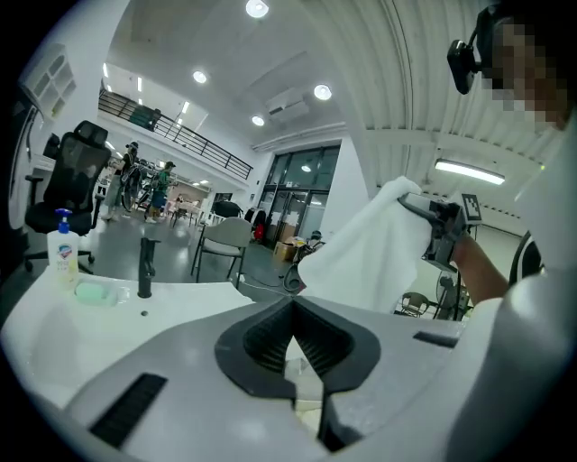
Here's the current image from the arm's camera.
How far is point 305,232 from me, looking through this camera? It's about 469.8cm away.
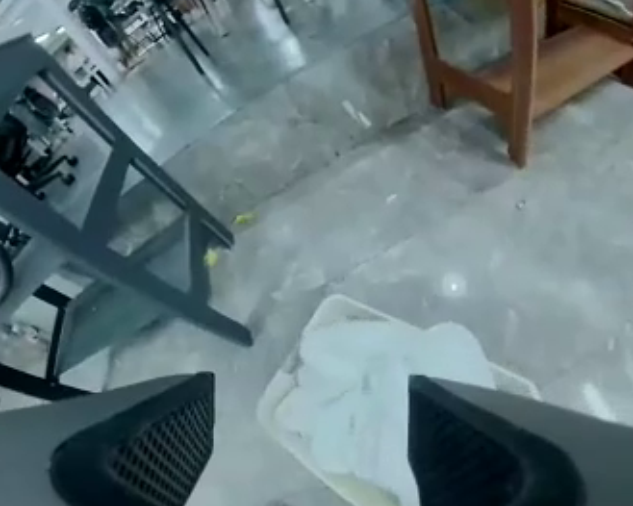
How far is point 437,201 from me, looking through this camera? It's about 67.8cm away.
